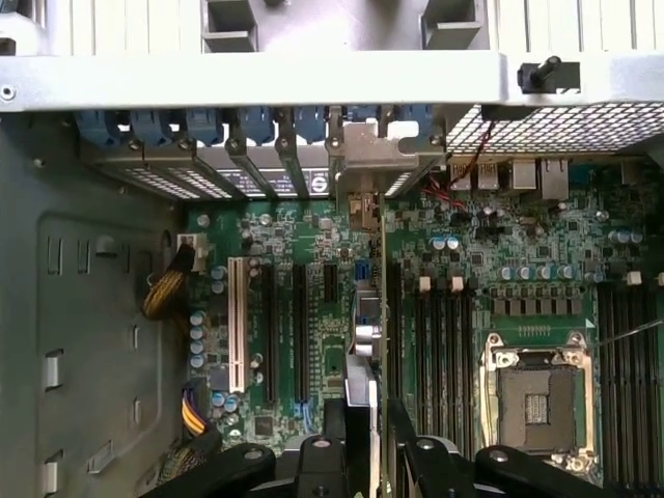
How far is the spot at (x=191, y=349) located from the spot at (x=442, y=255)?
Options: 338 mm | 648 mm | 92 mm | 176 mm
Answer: 176 mm
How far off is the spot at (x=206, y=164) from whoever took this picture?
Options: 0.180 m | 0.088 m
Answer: 0.180 m
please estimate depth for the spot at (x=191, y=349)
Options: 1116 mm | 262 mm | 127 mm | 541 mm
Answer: 262 mm
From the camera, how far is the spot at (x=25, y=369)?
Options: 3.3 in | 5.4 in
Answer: 5.4 in
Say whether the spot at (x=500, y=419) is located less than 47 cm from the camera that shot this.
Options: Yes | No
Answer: Yes
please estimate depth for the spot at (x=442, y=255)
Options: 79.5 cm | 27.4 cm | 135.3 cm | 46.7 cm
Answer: 27.4 cm
